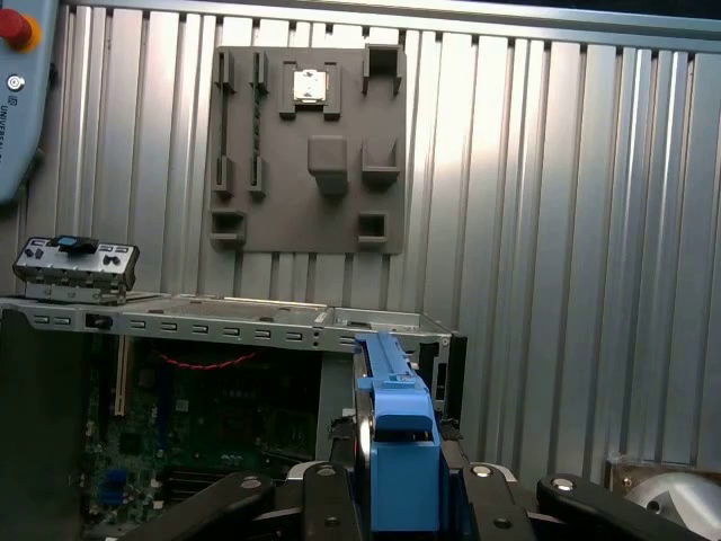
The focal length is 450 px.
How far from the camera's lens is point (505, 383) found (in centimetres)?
48.5

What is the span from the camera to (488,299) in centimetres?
48.5

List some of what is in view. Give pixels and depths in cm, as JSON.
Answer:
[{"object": "disk", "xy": [395, 434], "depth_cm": 13.7}]

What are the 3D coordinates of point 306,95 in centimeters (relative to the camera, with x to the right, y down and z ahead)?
(-5.6, -18.8, 46.1)

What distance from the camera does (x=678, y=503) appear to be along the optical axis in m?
0.45

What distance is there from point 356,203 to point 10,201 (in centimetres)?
35.7

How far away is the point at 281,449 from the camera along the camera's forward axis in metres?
0.46

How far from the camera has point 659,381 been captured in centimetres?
48.8

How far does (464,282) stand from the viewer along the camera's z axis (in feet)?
1.59

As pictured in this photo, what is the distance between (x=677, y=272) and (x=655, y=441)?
0.620 ft

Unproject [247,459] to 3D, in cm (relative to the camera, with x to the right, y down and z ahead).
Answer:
(-11.9, 19.3, 46.7)

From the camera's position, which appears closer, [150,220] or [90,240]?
[90,240]

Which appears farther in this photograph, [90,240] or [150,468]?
[150,468]

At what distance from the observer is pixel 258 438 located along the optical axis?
1.528 feet

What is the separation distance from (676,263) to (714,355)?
0.366 ft

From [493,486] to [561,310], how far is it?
1.393 ft

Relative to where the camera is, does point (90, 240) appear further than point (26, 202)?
No

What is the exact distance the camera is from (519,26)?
0.48m
